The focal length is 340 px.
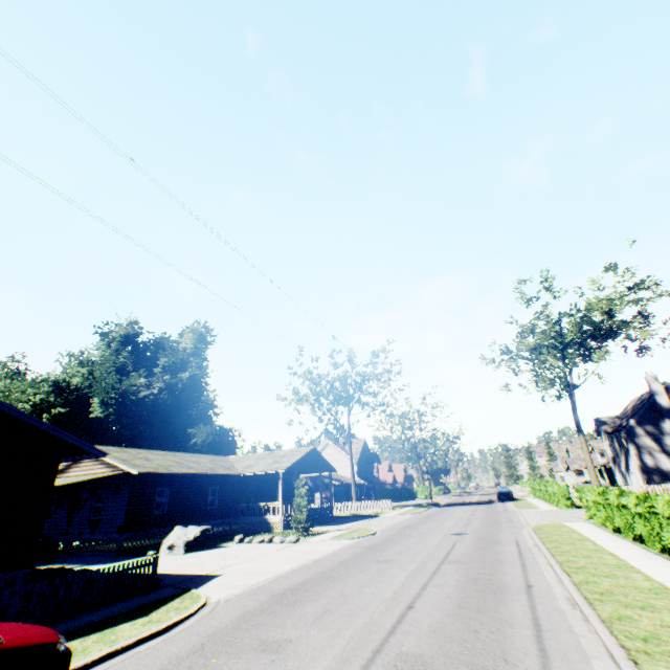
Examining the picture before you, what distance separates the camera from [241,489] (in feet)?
99.9

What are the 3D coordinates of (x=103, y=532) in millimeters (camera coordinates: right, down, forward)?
(-14363, 12223, 20750)

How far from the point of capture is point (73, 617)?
880 cm

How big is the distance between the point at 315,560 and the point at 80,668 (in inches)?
377

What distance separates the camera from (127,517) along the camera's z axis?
20641 millimetres

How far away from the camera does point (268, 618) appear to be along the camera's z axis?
316 inches

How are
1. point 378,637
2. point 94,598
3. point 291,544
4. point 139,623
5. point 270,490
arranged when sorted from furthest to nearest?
point 270,490
point 291,544
point 94,598
point 139,623
point 378,637

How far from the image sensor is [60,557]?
20453 mm

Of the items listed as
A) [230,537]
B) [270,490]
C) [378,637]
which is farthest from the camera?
[270,490]

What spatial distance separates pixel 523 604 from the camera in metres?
7.82

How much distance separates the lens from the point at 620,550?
12.0 m

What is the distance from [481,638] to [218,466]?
27104mm

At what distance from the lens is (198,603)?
30.2 feet

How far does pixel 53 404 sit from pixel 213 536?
3198 cm

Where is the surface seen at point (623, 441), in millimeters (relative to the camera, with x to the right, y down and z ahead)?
(33308, 12271, 38688)

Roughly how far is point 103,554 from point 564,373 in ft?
135

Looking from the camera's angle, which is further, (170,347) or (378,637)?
(170,347)

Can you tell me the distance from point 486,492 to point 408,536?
6638 cm

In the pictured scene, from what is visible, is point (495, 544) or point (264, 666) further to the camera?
point (495, 544)

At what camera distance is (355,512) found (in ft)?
128

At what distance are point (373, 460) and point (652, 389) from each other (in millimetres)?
41463

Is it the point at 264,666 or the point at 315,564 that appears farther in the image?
the point at 315,564

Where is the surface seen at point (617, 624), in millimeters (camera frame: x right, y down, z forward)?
(5234, 5370, 6215)
